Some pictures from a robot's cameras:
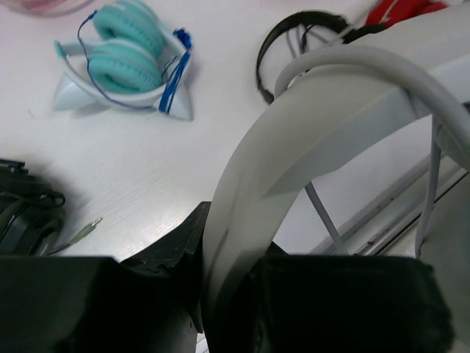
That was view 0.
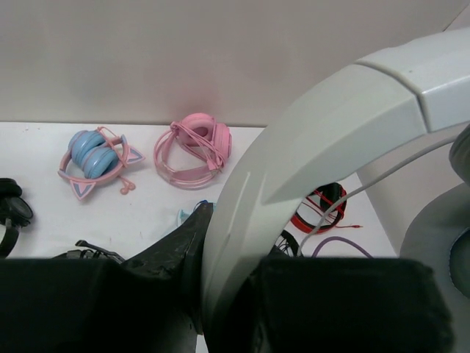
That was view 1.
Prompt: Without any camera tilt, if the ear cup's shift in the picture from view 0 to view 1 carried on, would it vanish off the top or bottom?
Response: Bottom.

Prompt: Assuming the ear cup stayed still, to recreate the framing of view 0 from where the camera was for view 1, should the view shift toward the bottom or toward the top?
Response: Toward the bottom.

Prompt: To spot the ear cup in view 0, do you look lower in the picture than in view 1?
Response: No.

